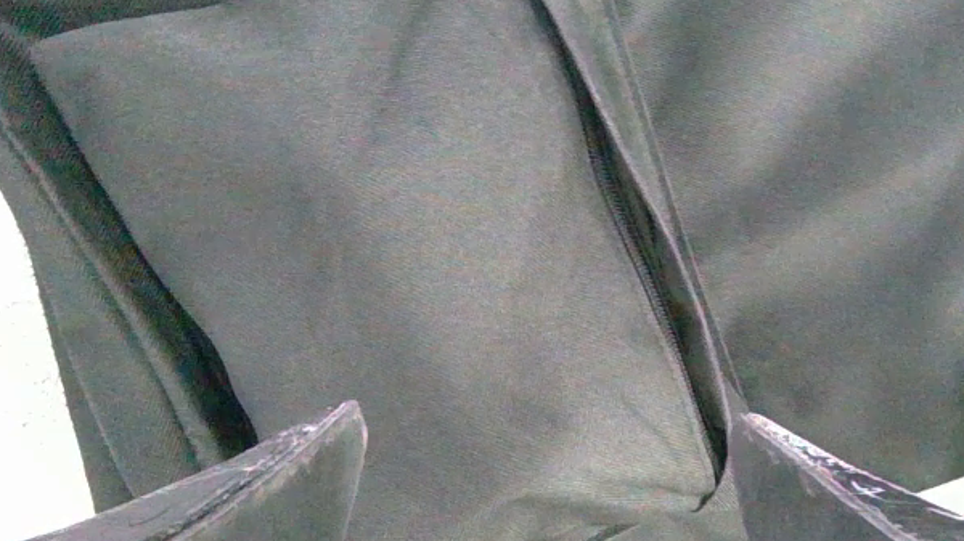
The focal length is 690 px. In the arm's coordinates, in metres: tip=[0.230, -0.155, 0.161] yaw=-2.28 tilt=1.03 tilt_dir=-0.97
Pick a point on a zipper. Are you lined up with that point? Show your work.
Zipper: pixel (641, 262)
Where the gripper would land, going straight down: (464, 424)
Gap right in the image ≈ 0.056 m
Gap up in the image ≈ 0.052 m
Image right, in the arm's axes = (cos(yaw), sin(yaw)) = (cos(-2.28), sin(-2.28)) = (-0.651, -0.759)
Image up, in the arm's axes = (-sin(yaw), cos(yaw)) = (0.759, -0.651)
Move = gap right × image right + gap up × image up = 0.056 × (-0.651, -0.759) + 0.052 × (0.759, -0.651) = (0.003, -0.076) m
Goal = tip + move = (0.230, -0.155) + (0.003, -0.076) = (0.233, -0.231) m
Distance to move = √(0.003² + (-0.076)²) = 0.076 m
Lined up (within 0.02 m)? 0.076 ≥ 0.02, so no
